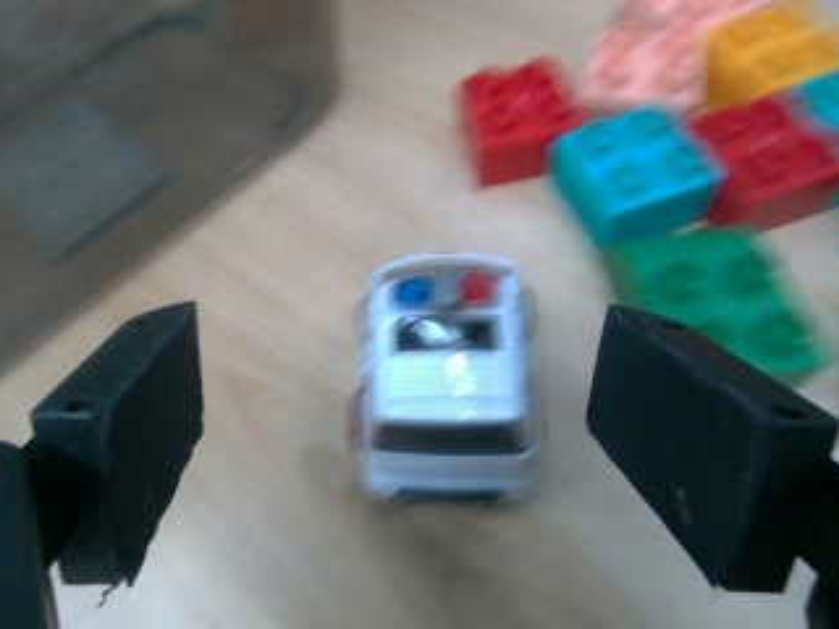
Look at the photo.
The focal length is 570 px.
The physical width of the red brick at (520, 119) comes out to 3.4 centimeters.
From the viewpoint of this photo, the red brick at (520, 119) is 16.7 centimeters away.
